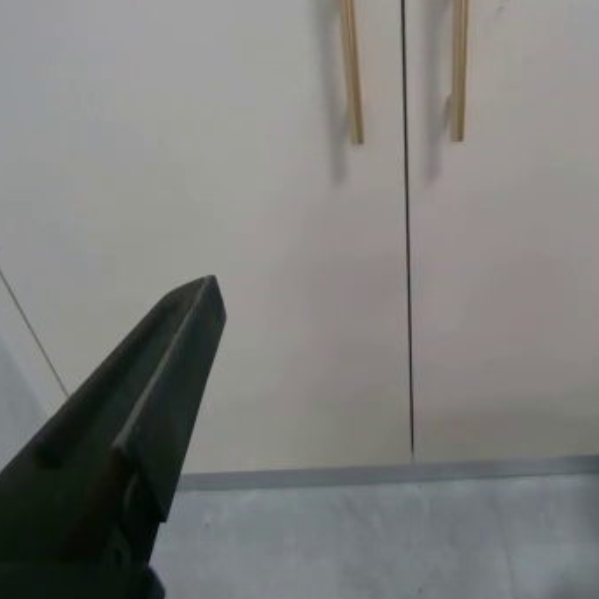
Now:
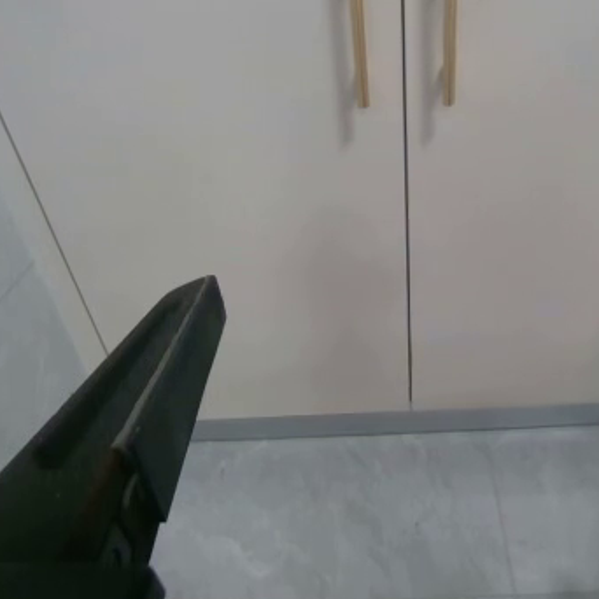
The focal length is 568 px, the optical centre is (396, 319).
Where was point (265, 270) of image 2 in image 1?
[248, 320]
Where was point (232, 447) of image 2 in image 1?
[218, 498]
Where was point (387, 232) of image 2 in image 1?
[386, 278]
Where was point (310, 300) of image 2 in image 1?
[300, 351]
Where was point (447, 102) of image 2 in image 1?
[455, 138]
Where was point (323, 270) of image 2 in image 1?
[313, 320]
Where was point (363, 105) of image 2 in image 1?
[357, 141]
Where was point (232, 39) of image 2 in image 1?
[201, 64]
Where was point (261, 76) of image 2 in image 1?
[237, 106]
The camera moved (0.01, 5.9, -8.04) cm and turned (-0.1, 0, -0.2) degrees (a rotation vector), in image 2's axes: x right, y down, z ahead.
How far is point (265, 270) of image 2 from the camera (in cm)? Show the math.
In image 1: (248, 320)
Lens distortion: small
Without the rotation = (248, 320) rotated by (0.1, 0, 0.2) degrees = (248, 318)
Shift in y = 318 - 270 = 48 px
Pixels from centre = 318 - 319 = -1 px
Depth = (focal length · move down - pixels from centre · move ahead) / shift = (568 · 5.9 - (-1) · (-8.04)) / 48 = (3351.2 - 8.04) / 48 = 3343.16 / 48 = 69.6 cm
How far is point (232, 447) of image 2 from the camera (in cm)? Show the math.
In image 1: (218, 498)
Lens distortion: small
Without the rotation = (218, 498) rotated by (0.1, 0, 0.2) degrees = (217, 496)
Shift in y = 496 - 447 = 49 px
Pixels from centre = 496 - 319 = 177 px
Depth = (focal length · move down - pixels from centre · move ahead) / shift = (568 · 5.9 - 177 · (-8.04)) / 49 = (3351.2 - (-1423.08)) / 49 = 4774.28 / 49 = 97.4 cm
